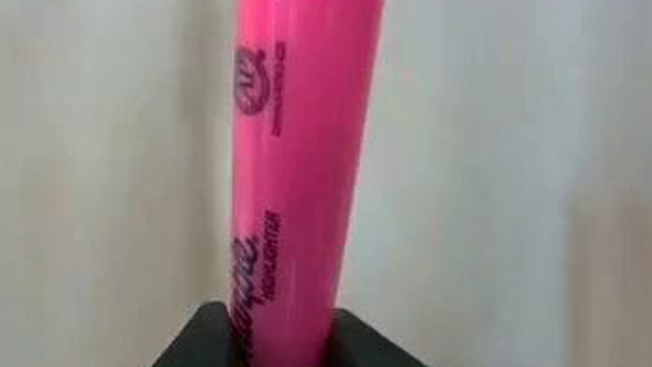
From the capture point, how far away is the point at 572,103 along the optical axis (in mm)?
180

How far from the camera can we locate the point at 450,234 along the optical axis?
169 mm

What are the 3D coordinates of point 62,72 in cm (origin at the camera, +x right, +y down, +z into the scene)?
(-6.6, -2.8, 14.6)

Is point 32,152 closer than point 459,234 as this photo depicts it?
Yes

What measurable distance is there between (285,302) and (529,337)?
11.0 cm

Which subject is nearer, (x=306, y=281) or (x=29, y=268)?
(x=306, y=281)

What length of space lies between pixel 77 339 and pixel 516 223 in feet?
0.394

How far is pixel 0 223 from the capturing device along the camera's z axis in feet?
0.457

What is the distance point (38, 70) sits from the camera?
0.144m

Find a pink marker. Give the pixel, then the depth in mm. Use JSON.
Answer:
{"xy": [302, 167], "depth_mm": 76}

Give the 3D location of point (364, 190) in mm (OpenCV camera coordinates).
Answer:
(9, 2, 164)

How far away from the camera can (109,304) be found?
0.145 metres

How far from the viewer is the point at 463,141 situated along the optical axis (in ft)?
0.563

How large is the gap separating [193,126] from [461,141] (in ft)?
0.235

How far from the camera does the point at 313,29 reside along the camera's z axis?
0.068 meters

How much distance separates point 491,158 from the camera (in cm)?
17.3

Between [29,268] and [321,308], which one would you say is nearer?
[321,308]

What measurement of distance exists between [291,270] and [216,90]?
84 millimetres
